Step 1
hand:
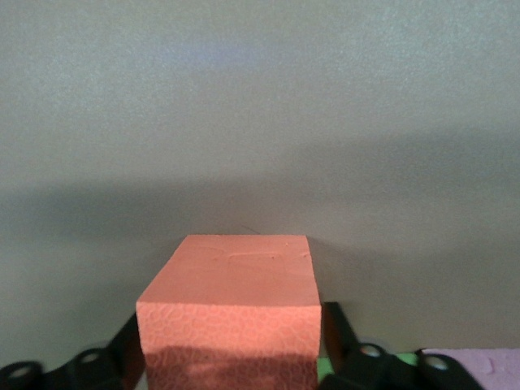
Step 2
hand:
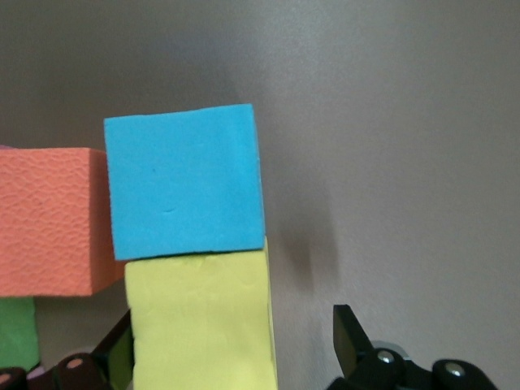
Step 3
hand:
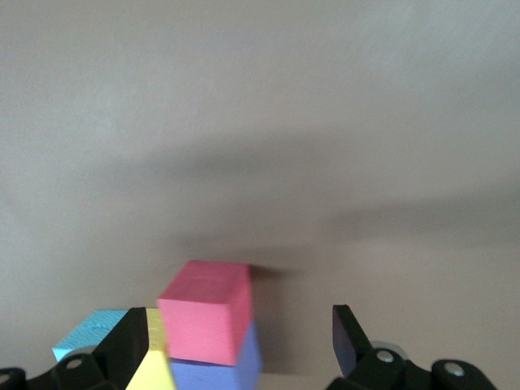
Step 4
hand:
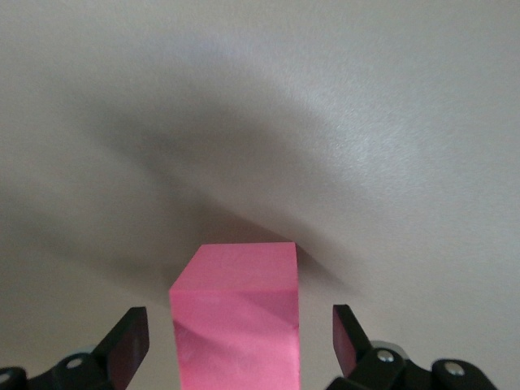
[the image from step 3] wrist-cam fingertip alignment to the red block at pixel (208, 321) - left 2.9 cm, down 4.4 cm
